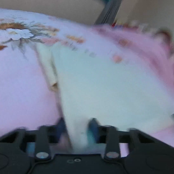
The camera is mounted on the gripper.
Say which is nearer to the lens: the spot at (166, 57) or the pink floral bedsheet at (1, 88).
The pink floral bedsheet at (1, 88)
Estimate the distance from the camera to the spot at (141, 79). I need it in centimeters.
~40.8 centimeters
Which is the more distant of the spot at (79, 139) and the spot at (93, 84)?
The spot at (93, 84)
